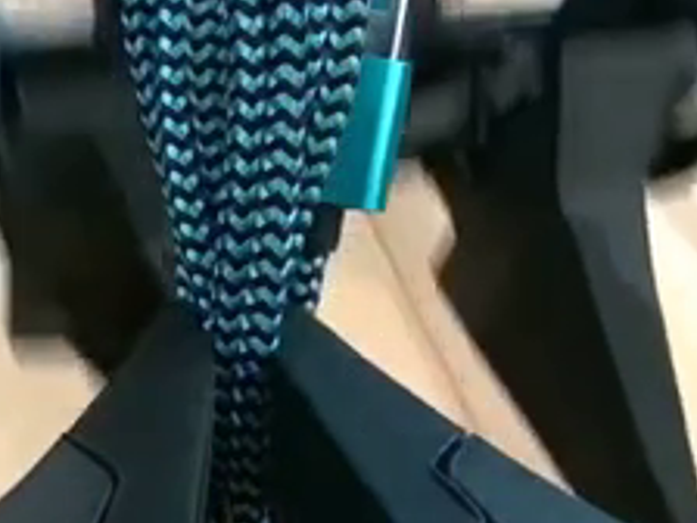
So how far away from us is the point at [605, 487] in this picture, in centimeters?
roughly 15.7 cm
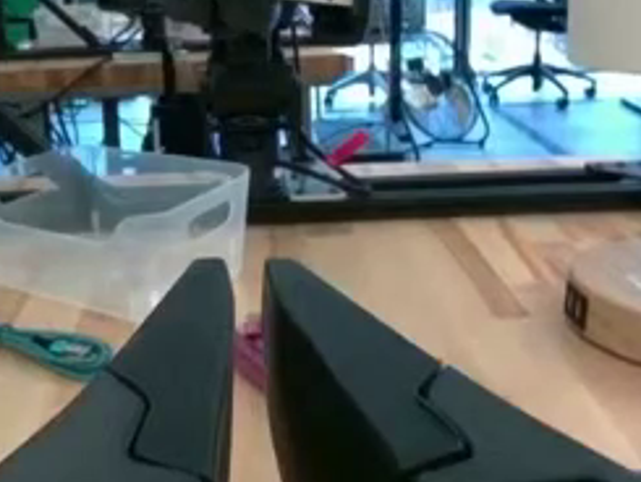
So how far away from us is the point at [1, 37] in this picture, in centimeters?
roughly 190.9 cm
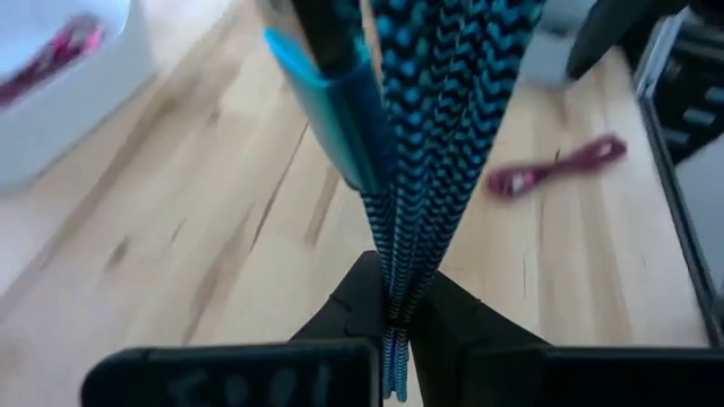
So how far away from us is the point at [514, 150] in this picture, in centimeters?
roughly 37.4 cm
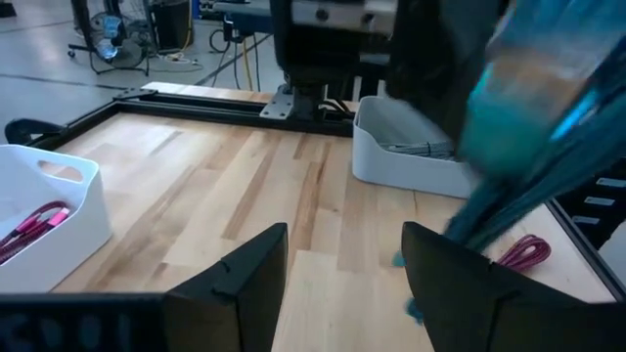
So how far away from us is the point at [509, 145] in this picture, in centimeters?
roughly 7.5 cm
